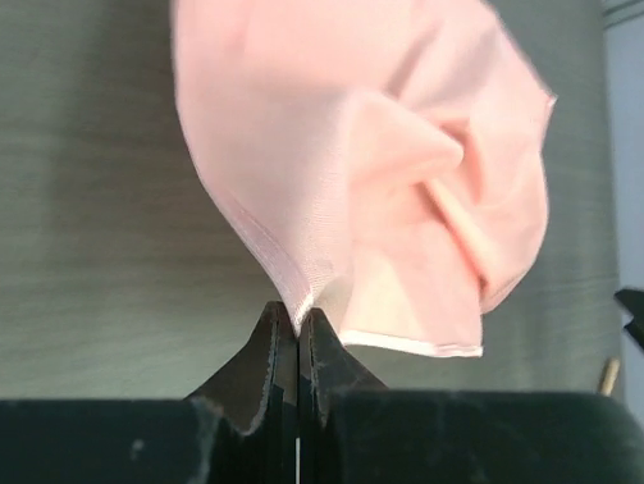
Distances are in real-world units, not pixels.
the point at (x=524, y=302) to the point at (x=583, y=67) straight line	34.7 cm
the point at (x=0, y=274) ↔ the point at (x=333, y=44) distance	21.4 cm
depth of the point at (x=400, y=45)	32.7 cm
camera depth of the point at (x=380, y=478)	3.0 cm
greater camera distance (the point at (x=108, y=240), the point at (x=333, y=44))	the point at (x=333, y=44)
